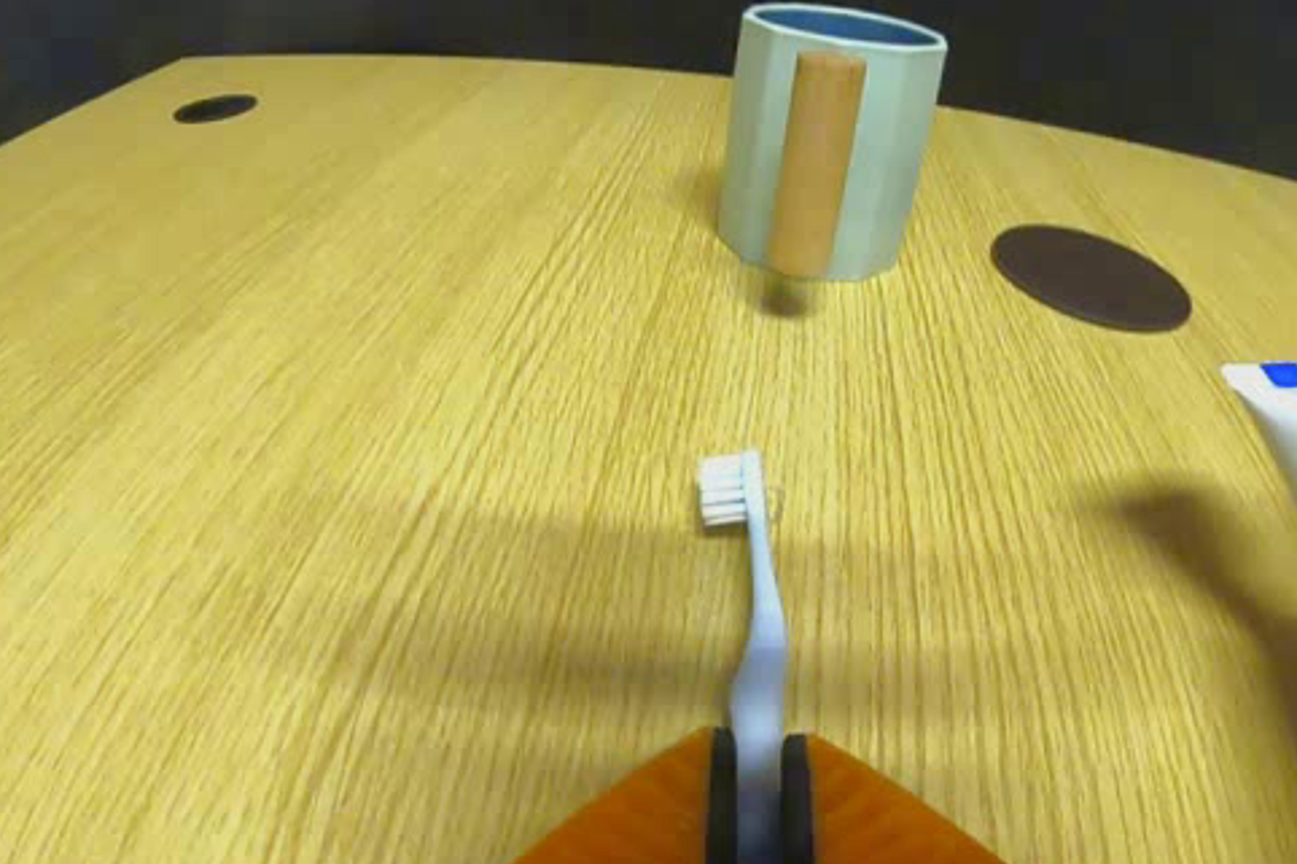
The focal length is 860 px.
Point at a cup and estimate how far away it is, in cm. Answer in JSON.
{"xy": [840, 68], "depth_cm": 24.3}
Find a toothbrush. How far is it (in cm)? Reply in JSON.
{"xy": [733, 472], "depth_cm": 23.1}
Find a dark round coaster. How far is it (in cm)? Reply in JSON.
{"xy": [1069, 270], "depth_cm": 36.7}
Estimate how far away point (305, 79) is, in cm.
51.7
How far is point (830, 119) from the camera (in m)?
0.254
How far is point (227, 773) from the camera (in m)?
0.141
